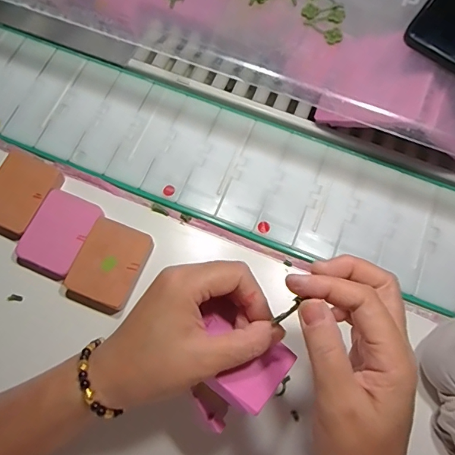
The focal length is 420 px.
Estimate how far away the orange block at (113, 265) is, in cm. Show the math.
Edges: (128, 226), (88, 306)
Real size ≈ 7.9 cm
Apparent size = √((128 − 88)² + (306 − 226)²) = 89 px
Distance from the camera = focal length × real size / apparent size = 420 × 7.9 / 89 = 37.3 cm
